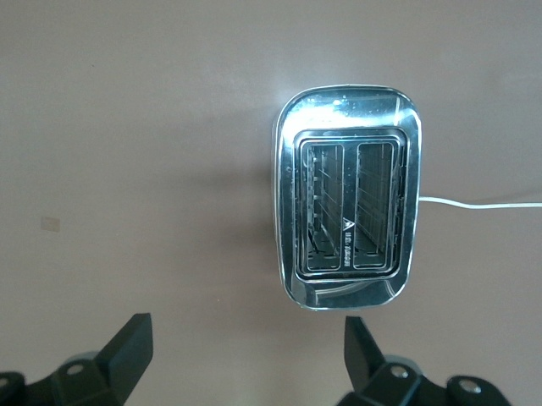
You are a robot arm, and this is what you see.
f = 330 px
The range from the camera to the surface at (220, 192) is 53 centimeters.
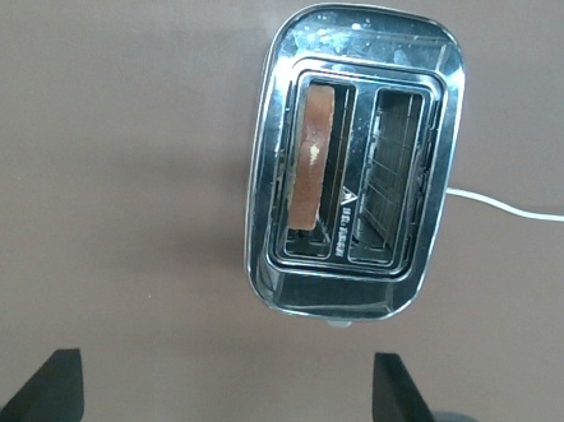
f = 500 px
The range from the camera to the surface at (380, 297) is 42 centimeters.
